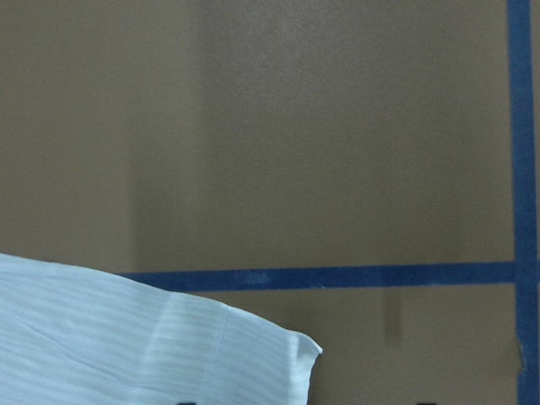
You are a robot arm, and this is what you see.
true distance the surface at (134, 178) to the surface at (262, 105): 70 mm
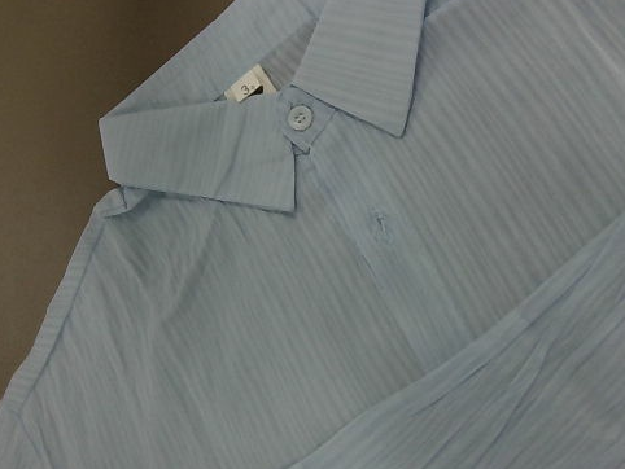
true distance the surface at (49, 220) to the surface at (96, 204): 40 mm
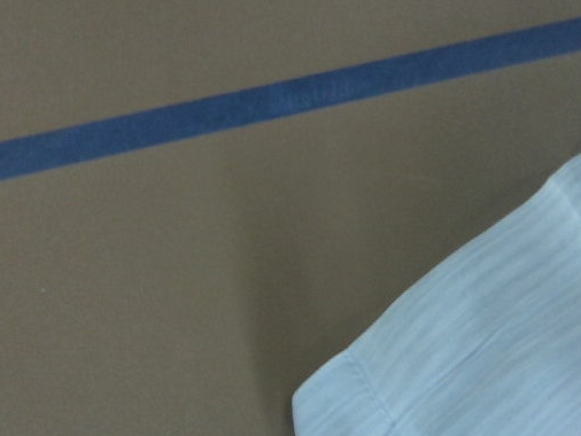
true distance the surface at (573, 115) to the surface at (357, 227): 76 mm
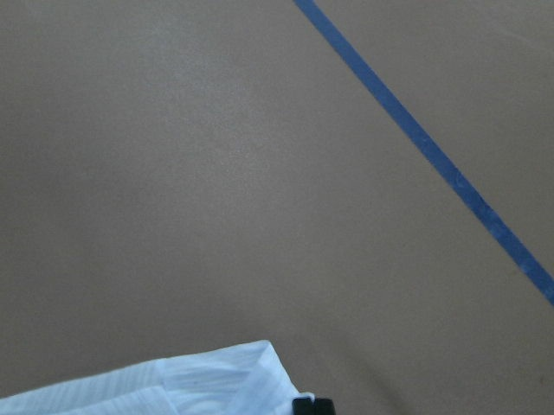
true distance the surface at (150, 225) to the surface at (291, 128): 91 mm
